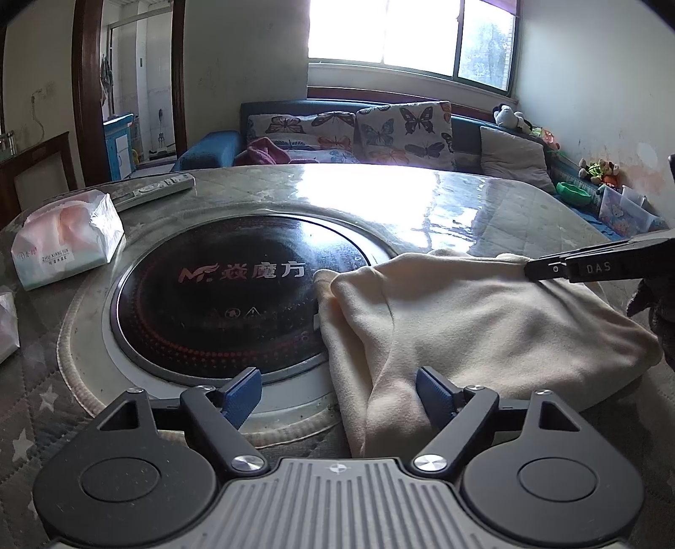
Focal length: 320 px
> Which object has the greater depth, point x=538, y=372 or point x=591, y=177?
point x=591, y=177
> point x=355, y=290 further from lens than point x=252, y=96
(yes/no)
no
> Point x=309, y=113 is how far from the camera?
~1.61 metres
